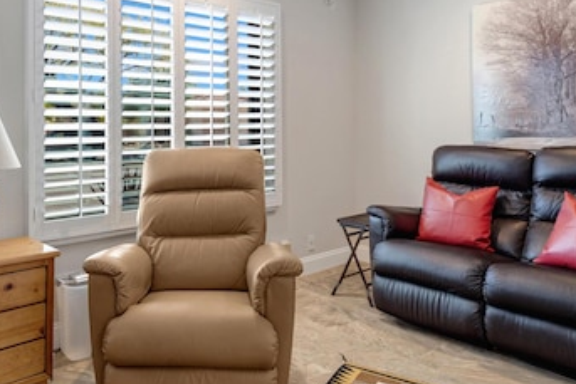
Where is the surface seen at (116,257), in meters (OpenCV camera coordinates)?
(-0.76, 0.29, 2.09)

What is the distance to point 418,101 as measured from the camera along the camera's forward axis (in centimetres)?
438

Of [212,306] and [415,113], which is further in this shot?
[415,113]

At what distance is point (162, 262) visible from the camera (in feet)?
8.02

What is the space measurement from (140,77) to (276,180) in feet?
4.92

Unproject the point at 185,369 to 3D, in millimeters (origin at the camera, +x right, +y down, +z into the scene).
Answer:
(-433, 720, 2040)

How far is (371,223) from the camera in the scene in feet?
11.5

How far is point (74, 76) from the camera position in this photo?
259 cm

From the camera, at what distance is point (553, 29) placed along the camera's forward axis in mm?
3634

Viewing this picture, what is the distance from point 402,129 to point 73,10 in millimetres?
3016

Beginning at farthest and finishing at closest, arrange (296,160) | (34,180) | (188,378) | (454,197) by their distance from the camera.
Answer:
(296,160)
(454,197)
(34,180)
(188,378)

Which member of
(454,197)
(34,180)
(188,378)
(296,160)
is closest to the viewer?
(188,378)

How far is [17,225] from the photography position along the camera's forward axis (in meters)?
2.51

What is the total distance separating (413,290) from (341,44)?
7.91ft

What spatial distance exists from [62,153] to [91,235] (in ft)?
1.78

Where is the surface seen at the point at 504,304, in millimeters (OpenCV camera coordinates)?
(1124, 578, 2935)

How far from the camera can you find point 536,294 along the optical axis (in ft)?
9.25

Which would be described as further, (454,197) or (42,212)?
(454,197)

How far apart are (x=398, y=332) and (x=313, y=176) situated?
1.55 meters

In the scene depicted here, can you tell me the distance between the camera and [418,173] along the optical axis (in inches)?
176

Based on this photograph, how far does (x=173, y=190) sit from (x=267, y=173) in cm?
147

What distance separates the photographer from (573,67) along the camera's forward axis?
3602mm

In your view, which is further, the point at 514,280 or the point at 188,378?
the point at 514,280
